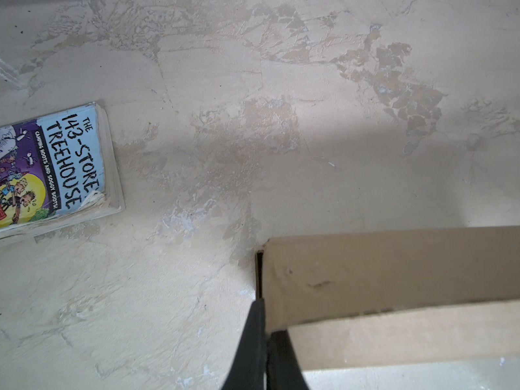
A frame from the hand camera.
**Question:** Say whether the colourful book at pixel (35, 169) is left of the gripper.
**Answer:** yes

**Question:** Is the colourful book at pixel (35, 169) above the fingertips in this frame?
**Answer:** yes

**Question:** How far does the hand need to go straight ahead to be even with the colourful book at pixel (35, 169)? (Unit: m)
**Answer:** 0.167 meters

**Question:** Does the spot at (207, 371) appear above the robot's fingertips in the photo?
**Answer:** no

